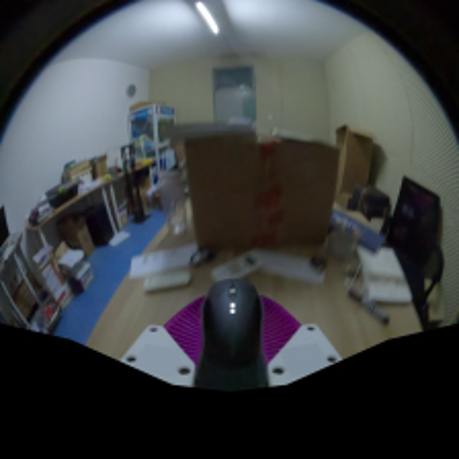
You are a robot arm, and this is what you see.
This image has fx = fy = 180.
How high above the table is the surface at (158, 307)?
~0.0 centimetres
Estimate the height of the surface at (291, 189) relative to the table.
~18.0 centimetres
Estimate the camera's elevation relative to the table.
~31.3 centimetres
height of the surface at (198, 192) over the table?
~17.8 centimetres
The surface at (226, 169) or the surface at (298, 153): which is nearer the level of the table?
the surface at (226, 169)
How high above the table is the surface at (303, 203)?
~14.0 centimetres
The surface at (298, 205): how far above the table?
~13.5 centimetres
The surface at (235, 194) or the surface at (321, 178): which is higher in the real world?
the surface at (321, 178)
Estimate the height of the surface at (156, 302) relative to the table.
~0.0 centimetres
